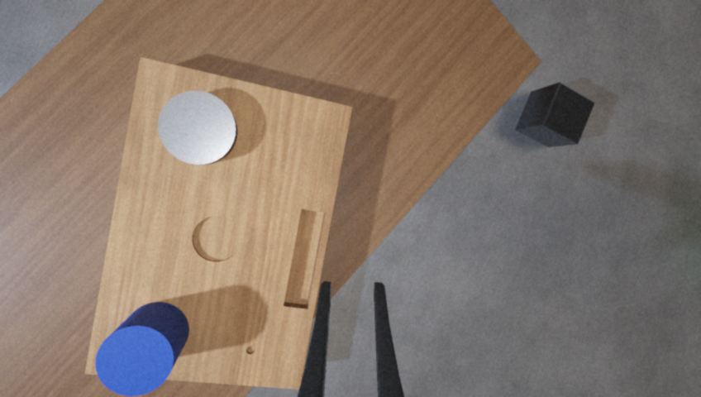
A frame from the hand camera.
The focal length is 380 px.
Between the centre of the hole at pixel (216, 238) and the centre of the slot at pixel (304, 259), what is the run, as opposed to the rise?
Roughly 6.3 cm.

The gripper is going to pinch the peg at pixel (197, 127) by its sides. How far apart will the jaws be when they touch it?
Roughly 4.7 cm.

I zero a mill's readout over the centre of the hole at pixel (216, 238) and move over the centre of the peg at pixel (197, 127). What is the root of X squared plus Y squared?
Roughly 7.5 cm.

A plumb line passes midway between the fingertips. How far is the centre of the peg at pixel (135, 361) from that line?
Roughly 12.5 cm.

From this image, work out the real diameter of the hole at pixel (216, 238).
Roughly 3.2 cm.

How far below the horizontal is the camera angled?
Roughly 78 deg.

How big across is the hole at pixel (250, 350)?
Roughly 0.6 cm.

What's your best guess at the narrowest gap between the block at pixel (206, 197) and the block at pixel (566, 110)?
Roughly 15.7 cm.

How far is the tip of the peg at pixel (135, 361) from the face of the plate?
Roughly 4.3 cm.

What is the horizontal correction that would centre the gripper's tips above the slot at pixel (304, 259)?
Roughly 1.9 cm.

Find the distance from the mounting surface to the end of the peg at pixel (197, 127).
Roughly 1.5 cm.

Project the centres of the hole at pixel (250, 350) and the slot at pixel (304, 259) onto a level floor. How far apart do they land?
Roughly 7.5 cm.

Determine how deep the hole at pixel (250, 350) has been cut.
Roughly 0.3 cm.

